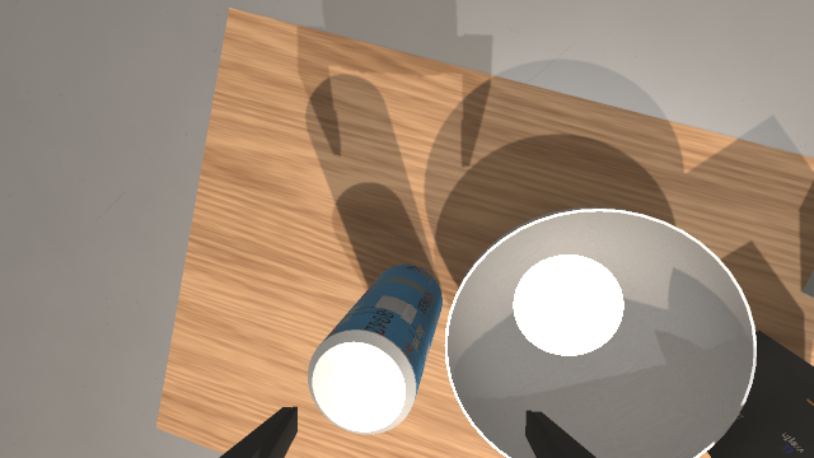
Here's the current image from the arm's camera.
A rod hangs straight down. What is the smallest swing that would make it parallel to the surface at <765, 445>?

0 degrees.

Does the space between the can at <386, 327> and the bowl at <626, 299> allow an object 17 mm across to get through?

No.

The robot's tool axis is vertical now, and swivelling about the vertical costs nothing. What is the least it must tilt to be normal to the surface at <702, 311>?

65 degrees.

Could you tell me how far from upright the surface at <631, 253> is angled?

40 degrees.

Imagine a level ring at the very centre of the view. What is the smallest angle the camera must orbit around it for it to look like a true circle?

14 degrees.

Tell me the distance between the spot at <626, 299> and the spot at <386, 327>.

181 mm.

